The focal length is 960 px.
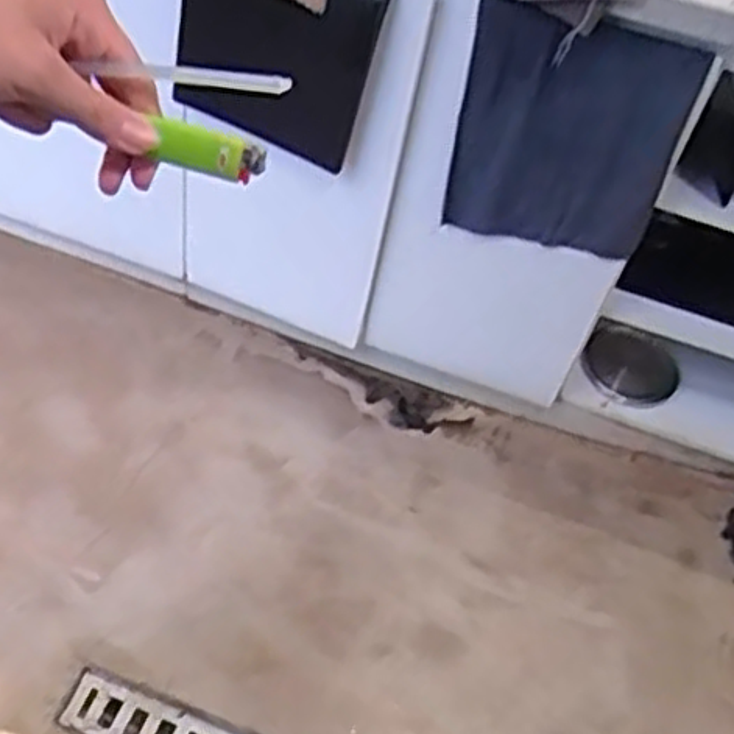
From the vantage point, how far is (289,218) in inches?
65.82

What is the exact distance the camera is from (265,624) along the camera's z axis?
59.29 inches

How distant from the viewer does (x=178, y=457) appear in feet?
5.516

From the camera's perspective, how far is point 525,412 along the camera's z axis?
1.878 m

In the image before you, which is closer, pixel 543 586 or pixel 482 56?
pixel 482 56

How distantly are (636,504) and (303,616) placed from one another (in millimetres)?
688

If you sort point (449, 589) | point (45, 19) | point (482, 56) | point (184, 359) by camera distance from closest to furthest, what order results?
point (45, 19) → point (482, 56) → point (449, 589) → point (184, 359)

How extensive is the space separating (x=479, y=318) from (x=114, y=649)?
84.0 centimetres

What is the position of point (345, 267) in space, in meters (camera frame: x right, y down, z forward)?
(-0.042, -0.171, 1.697)

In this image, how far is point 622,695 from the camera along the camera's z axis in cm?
153.4

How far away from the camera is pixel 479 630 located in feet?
5.050

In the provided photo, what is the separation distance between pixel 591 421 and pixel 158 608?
34.95 inches

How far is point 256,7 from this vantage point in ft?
4.648

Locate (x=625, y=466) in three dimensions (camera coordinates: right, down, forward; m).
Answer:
(0.479, 0.191, 1.856)

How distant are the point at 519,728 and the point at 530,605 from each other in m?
0.213

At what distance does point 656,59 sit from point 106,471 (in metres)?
1.056

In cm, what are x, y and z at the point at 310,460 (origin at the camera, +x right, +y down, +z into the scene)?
(-10.4, 17.2, 173.6)

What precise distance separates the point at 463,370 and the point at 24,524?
0.835 meters

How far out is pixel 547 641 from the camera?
61.05 inches

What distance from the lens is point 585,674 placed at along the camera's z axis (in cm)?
153.7

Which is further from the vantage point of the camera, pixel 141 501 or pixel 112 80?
pixel 141 501

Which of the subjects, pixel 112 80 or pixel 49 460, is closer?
pixel 112 80

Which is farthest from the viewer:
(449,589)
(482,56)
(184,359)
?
(184,359)
